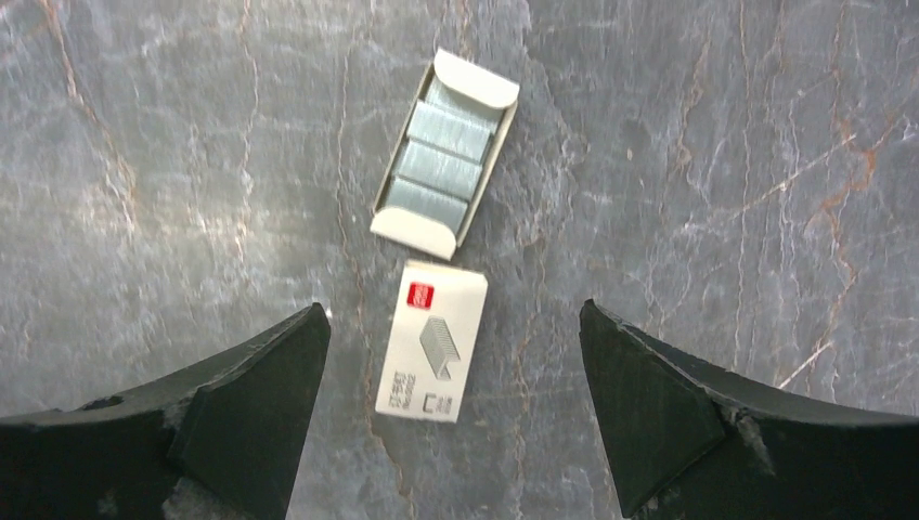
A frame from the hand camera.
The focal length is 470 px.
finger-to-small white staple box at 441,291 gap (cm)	1.3
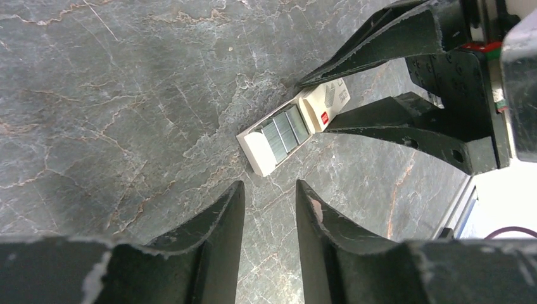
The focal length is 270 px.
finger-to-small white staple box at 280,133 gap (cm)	4.9
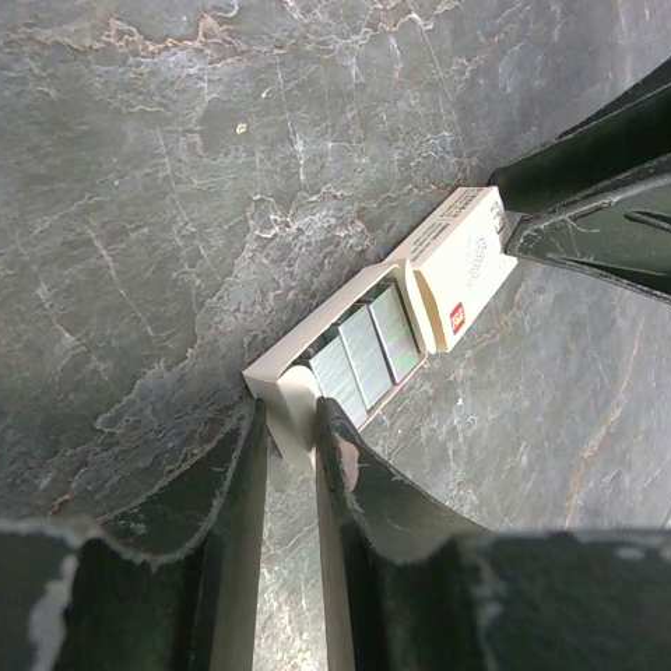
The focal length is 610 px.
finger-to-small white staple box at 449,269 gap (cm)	6.9
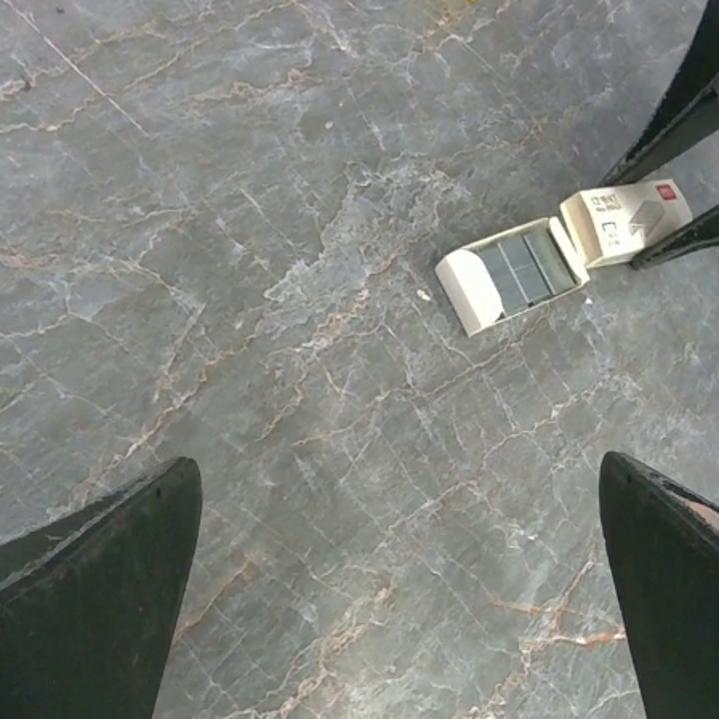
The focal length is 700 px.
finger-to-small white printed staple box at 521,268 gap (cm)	14.1
